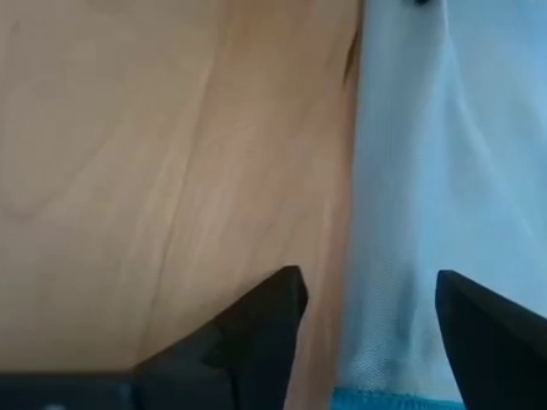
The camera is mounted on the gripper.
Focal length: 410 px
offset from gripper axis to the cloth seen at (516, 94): Right 0.07 meters and up 0.05 meters
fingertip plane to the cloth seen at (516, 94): 0.09 meters
